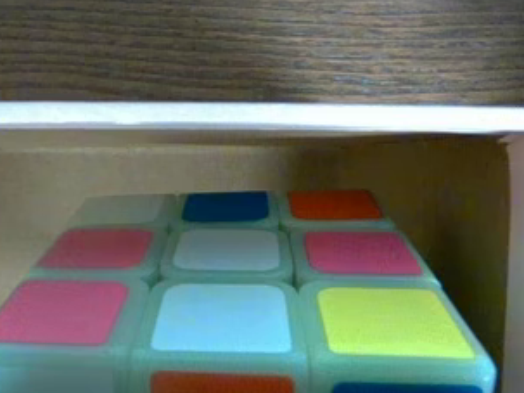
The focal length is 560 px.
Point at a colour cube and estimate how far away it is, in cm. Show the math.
Position in the image: (220, 348)
Endpoints: (133, 387), (304, 391)
Apparent size = sqrt((304 - 133)**2 + (391 - 387)**2) = 171 px
Real size ~ 1.9 cm
Depth = focal length * real size / apparent size = 560 * 1.9 / 171 = 6.2 cm
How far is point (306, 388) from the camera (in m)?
0.062
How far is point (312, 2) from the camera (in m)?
0.166
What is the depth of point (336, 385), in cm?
6.2
